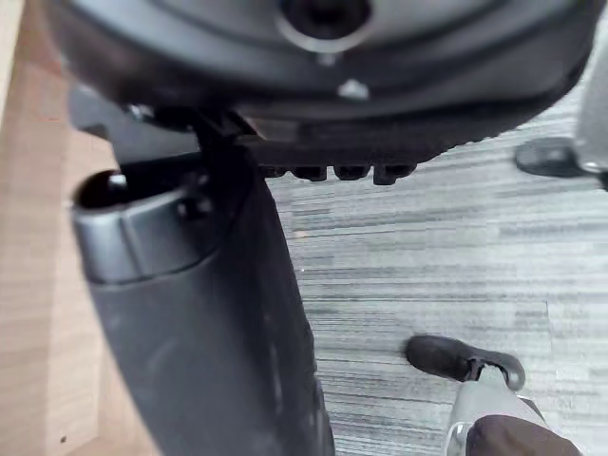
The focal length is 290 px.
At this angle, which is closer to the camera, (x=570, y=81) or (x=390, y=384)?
(x=570, y=81)

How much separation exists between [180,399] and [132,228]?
0.118 feet

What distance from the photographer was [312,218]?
618 millimetres

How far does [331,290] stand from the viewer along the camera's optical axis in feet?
1.925

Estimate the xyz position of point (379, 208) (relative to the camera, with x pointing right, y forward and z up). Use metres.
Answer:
(0.140, 0.579, 0.047)

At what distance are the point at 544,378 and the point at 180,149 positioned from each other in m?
0.638

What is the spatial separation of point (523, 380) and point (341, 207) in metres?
0.429

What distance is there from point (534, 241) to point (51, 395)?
0.942 meters

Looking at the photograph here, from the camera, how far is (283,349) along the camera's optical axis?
0.066 m

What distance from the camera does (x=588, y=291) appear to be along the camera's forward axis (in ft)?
1.509

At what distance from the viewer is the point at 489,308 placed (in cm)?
50.1

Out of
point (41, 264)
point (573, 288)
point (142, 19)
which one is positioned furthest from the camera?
point (41, 264)

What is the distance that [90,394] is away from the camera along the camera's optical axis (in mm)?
632

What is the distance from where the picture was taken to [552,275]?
477 mm

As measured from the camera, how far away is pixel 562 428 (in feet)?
1.488

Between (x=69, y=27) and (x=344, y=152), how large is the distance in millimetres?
55

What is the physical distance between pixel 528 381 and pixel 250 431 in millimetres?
594

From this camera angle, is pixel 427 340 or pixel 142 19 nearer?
pixel 142 19

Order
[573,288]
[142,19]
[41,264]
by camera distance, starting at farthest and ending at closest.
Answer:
[41,264] → [573,288] → [142,19]

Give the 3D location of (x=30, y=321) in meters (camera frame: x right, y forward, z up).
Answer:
(-0.515, 0.519, -0.165)

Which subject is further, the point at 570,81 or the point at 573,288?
the point at 573,288

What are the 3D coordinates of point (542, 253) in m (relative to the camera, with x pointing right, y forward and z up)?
(0.393, 0.484, -0.036)

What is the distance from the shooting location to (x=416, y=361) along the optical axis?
51.6cm
